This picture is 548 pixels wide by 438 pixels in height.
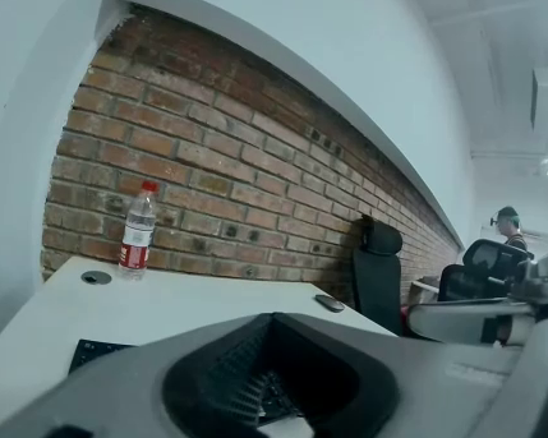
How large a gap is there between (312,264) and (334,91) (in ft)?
2.183

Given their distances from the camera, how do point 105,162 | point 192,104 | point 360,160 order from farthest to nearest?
point 360,160, point 192,104, point 105,162

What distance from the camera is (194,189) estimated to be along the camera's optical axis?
50.0 cm

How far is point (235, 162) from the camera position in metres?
0.553

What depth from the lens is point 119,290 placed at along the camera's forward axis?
318mm

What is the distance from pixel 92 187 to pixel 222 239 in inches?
14.97

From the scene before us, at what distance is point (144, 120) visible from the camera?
40.2 centimetres

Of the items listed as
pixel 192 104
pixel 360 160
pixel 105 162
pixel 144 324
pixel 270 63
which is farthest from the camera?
pixel 360 160

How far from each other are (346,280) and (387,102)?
2.847ft

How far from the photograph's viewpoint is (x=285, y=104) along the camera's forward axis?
61.3 cm

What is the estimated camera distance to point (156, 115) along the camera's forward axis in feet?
1.359

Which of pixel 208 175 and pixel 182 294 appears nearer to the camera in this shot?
pixel 182 294

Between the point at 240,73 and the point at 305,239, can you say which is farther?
the point at 305,239

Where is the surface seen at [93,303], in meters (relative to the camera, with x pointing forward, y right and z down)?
(0.248, -0.321, 0.151)

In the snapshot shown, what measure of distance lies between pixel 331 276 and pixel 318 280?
85 millimetres

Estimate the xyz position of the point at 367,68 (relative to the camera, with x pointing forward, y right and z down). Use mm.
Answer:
(606, 370, -592)

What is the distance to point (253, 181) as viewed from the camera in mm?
594

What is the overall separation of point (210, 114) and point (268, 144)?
207 mm

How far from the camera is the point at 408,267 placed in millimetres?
1466

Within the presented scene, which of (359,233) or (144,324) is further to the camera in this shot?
(359,233)

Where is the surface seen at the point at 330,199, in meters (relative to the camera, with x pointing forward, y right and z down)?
(0.791, 0.236, -0.081)

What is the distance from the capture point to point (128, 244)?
350 mm

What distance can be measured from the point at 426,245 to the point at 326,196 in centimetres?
168.8
